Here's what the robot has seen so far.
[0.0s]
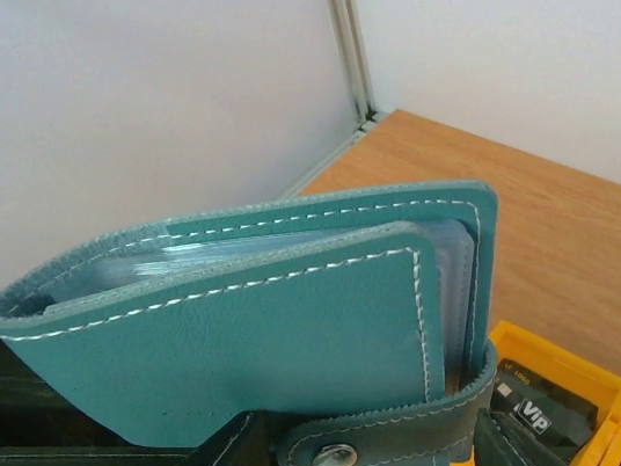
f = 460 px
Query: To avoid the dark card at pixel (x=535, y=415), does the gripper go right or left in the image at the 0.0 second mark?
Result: Left.
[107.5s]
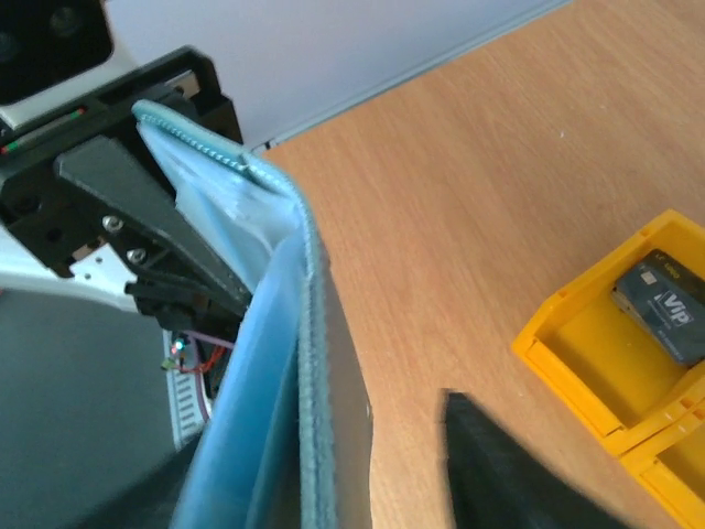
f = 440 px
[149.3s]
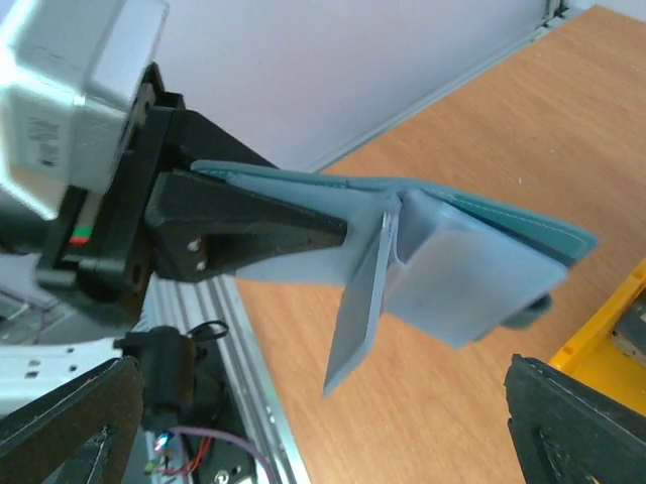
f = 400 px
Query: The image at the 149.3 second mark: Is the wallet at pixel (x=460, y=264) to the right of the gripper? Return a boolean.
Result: True
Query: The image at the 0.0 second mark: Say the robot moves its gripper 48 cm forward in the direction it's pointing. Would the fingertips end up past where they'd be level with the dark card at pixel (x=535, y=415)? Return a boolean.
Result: True
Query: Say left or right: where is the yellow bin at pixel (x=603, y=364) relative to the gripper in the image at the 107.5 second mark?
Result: Right.
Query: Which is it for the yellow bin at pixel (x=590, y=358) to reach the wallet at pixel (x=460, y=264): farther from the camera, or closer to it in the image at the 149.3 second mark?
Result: Closer.
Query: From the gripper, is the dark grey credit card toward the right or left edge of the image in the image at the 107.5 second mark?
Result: Right.
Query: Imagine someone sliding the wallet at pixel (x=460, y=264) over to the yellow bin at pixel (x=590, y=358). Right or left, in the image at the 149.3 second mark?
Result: Right.
